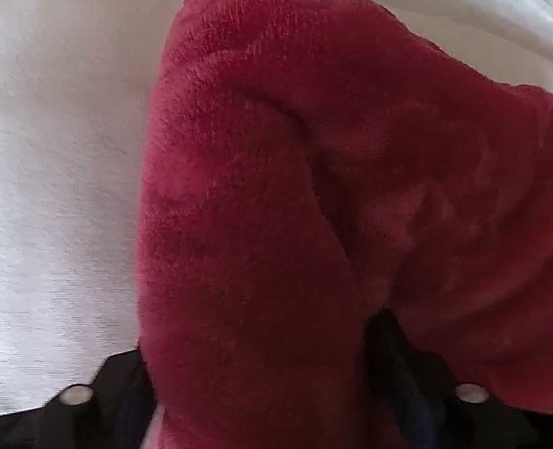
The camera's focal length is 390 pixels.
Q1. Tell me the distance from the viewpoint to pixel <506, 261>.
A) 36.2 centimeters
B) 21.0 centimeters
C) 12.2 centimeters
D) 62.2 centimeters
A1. C)

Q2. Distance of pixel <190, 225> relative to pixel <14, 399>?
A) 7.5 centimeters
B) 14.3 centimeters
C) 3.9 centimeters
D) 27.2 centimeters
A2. B)

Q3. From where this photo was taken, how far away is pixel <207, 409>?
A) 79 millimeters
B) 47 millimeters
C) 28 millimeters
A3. A)

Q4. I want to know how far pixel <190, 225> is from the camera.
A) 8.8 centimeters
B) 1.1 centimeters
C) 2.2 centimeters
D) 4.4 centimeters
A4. A)

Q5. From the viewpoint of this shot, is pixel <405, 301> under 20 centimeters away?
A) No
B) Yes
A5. B)

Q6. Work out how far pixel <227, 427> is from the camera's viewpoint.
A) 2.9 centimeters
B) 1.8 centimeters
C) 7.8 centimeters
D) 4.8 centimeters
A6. C)

